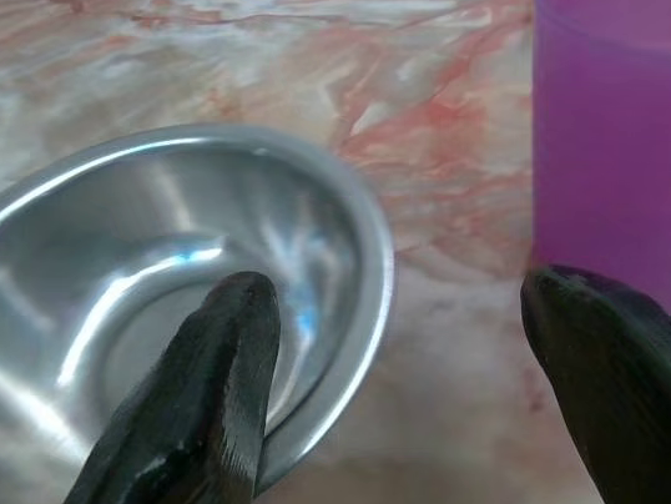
Please tell me whether the spot at 378,312 or the spot at 140,324 is farther from the camera.

the spot at 140,324

Depth to the spot at 168,77, please.

31.7 cm

How far off is the spot at 20,197 from the spot at 140,324?

5.1 cm

When you look at this picture and think about how far things are from the camera, which would you say is nearer, the spot at 20,197 or the spot at 327,125?

the spot at 20,197

Can you tell if the spot at 18,327 is closer to the camera than the spot at 454,38?

yes

How far is the spot at 454,38 to the spot at 168,77?

17.7 cm

